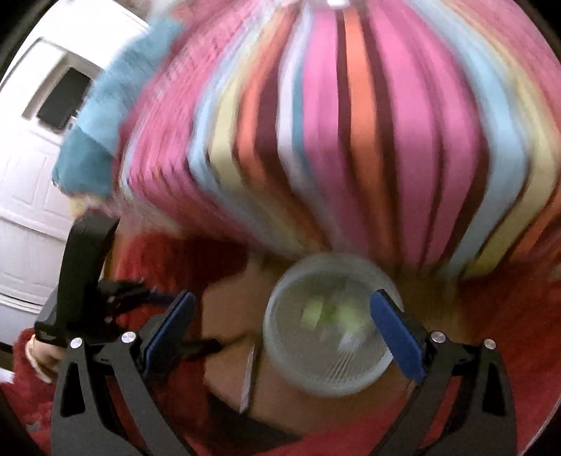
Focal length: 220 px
Find the depth of the spot seen at (x=333, y=372). Measure in millimetres. Roughly is fine.
Answer: Approx. 357mm
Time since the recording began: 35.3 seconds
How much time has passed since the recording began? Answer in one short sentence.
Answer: 35.3 seconds have passed since the recording began.
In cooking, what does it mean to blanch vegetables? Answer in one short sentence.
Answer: It means briefly boiling them and then cooling them quickly in ice water.
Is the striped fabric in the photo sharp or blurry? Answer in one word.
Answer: Blurry
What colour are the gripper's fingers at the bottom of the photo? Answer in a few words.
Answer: Mostly black.
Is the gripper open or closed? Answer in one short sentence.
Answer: The gripper is open.
The surface at (x=372, y=245) is it farther from camera than the surface at (x=294, y=366)?
Answer: Nope
